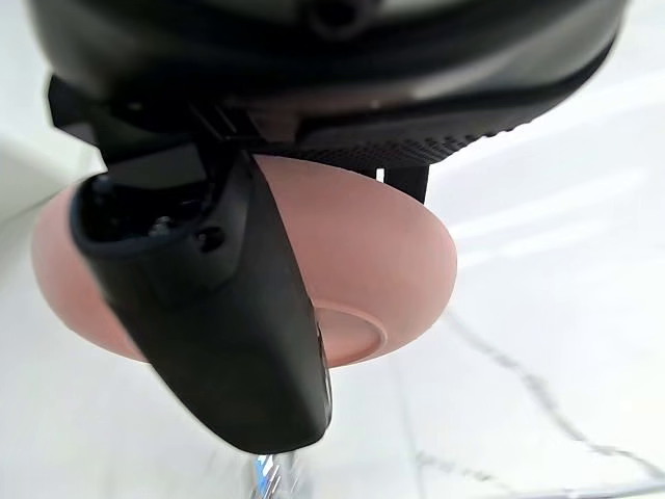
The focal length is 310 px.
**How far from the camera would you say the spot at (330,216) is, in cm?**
7.7

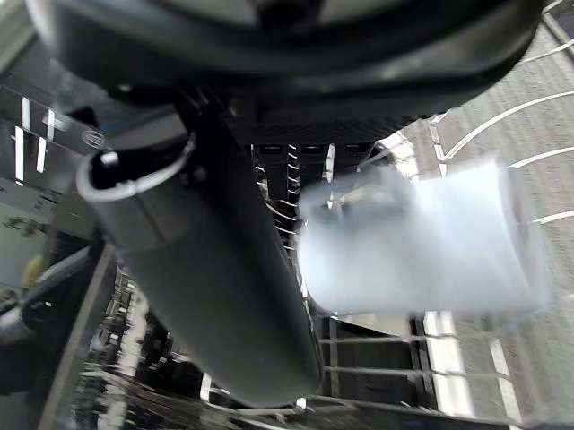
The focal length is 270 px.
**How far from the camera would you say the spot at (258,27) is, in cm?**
4.3

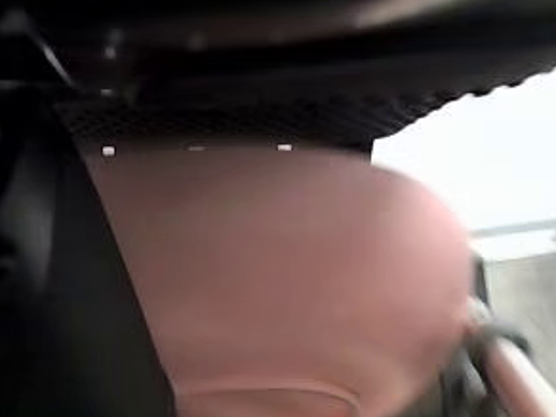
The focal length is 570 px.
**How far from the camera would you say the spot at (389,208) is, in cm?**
7.3

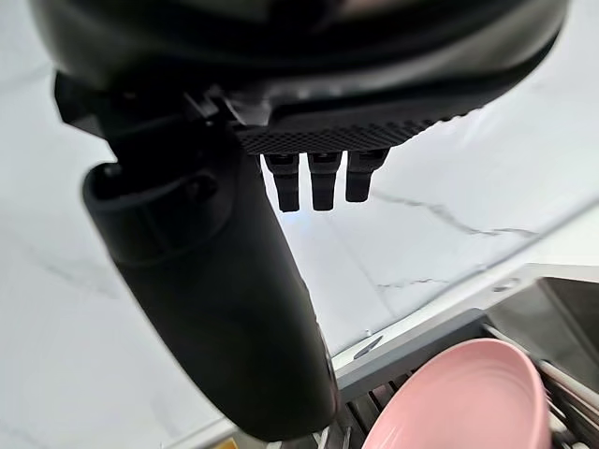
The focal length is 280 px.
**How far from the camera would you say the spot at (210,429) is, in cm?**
50.8

